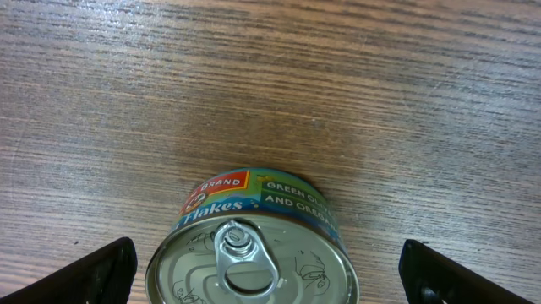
Prompt: Which ways, and how much each, should the gripper shift so its fingertips land on the pull-tab can?
Response: 0.005 m to the left, 0.004 m up and 0.004 m back in the gripper frame.

